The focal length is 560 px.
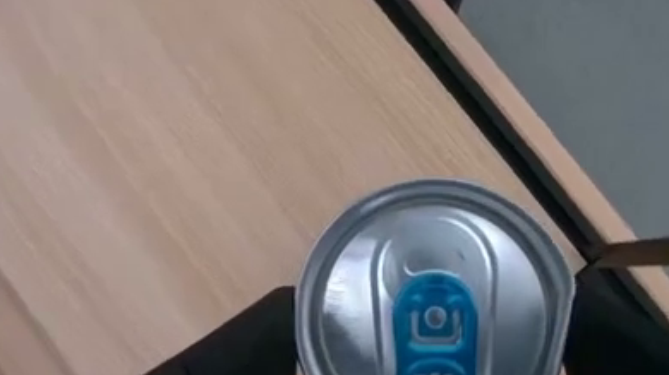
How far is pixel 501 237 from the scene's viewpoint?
100 millimetres

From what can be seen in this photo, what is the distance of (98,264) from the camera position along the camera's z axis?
9.54 inches

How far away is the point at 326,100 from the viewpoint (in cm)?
25.0

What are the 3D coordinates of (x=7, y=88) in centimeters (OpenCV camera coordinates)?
(-14.1, -4.3, 25.4)

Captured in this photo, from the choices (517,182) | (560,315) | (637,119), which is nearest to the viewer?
(560,315)

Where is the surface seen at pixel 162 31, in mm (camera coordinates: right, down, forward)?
(-76, -69, 256)

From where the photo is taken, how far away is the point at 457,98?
0.256m

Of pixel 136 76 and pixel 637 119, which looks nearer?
pixel 136 76

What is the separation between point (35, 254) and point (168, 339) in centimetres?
6.7

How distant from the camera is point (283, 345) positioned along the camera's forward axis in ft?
0.295

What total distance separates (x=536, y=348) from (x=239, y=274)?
164 millimetres

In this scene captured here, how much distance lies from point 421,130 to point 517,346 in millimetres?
158

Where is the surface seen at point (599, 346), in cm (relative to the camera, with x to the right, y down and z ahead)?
(4.2, 2.5, 8.3)

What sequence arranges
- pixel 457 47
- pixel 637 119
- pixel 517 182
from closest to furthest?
pixel 517 182, pixel 457 47, pixel 637 119

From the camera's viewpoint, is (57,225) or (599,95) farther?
(599,95)

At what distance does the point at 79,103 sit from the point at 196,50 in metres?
0.055

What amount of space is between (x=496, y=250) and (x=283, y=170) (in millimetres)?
157

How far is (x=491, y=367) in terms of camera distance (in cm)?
9.7

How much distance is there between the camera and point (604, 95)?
1.110 metres

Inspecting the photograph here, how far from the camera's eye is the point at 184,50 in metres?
0.255

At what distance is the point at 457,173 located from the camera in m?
0.243

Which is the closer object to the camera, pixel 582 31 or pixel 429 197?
pixel 429 197

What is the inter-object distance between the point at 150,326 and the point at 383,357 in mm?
166
